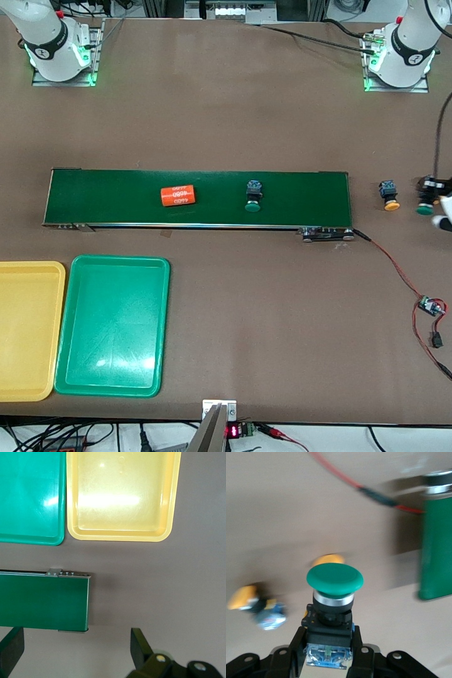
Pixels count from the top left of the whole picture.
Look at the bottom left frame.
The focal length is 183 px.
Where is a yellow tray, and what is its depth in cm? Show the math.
Pixel: (123, 494)
Opposite edges: (67, 497), (175, 497)
Span in the image = 175 - 67 = 108 px
True span ≈ 26.5 cm
Depth = focal length × true span / span in the image = 183 × 26.5 / 108 = 44.9 cm
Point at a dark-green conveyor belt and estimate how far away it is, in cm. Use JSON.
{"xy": [34, 600], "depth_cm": 47.1}
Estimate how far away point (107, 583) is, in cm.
52.4
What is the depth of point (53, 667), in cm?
60.1
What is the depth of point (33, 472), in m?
0.459
